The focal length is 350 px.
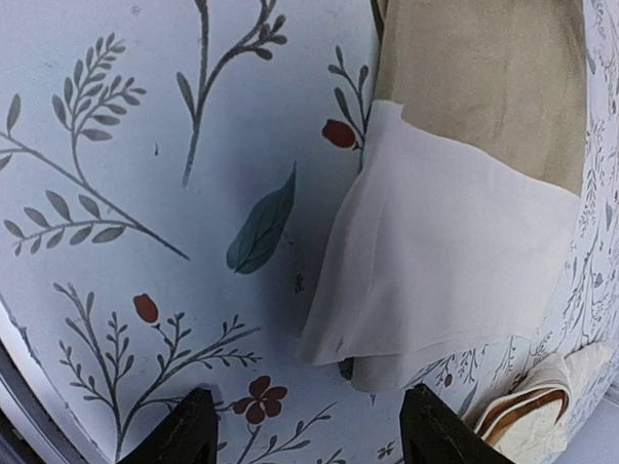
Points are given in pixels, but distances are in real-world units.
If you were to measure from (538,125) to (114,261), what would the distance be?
172 millimetres

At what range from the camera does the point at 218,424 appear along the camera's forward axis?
3.88 inches

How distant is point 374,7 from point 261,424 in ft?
0.458

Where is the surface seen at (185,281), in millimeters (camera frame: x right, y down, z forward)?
(-32, 13, 85)

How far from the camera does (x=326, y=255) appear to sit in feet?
0.324

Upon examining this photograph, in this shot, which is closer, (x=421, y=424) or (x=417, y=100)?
(x=421, y=424)

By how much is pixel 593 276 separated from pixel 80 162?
337mm

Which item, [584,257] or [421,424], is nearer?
[421,424]

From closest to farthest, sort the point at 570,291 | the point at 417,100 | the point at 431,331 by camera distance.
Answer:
the point at 417,100 → the point at 431,331 → the point at 570,291

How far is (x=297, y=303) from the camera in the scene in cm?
10.1

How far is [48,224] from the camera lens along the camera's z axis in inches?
2.63

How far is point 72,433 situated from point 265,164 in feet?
0.338

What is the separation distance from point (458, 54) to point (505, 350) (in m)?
0.157

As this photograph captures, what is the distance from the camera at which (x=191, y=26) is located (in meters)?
0.071

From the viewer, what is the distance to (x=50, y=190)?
0.065m

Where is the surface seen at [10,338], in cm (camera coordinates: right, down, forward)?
(-7.8, 2.8, 6.6)

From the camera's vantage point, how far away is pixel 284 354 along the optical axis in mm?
103

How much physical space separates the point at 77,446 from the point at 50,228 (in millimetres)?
75

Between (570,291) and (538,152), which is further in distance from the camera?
(570,291)

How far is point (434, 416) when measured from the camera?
0.238 feet

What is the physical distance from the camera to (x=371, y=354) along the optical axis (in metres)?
0.112

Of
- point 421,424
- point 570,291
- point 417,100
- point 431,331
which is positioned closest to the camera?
point 421,424

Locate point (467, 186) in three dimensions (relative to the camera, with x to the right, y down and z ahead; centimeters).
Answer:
(5.8, -1.6, 11.8)
